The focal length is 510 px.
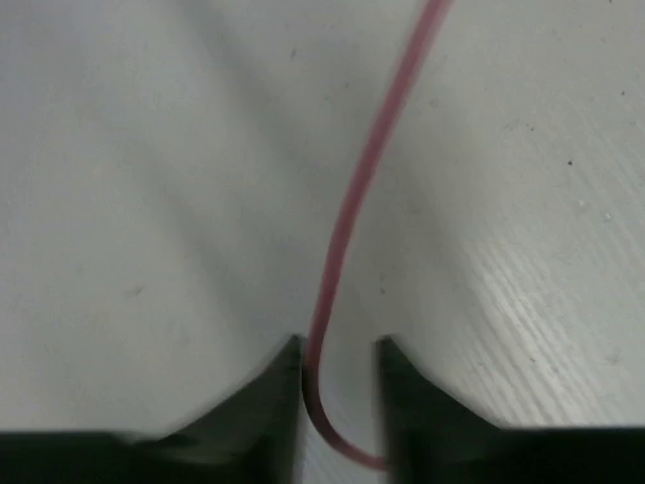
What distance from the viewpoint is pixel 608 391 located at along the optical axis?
0.158m

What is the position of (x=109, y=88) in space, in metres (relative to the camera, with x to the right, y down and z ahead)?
(-0.076, -0.055, 0.187)

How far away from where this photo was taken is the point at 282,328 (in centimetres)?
17.7

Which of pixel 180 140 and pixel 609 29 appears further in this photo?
pixel 180 140

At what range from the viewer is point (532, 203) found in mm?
161

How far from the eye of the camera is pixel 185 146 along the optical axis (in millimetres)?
182

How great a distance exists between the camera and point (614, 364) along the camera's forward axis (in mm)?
157

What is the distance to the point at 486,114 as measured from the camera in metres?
0.163

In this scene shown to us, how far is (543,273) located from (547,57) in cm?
6.9

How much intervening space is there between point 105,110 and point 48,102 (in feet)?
0.075

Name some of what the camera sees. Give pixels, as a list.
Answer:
- cable [359, 197]

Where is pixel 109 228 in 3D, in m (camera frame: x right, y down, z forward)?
(-0.077, -0.005, 0.188)

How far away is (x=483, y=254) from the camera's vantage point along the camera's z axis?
0.539 ft

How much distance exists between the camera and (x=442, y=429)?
75 mm

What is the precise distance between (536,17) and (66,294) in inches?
7.44

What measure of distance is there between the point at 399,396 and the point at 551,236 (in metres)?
0.095
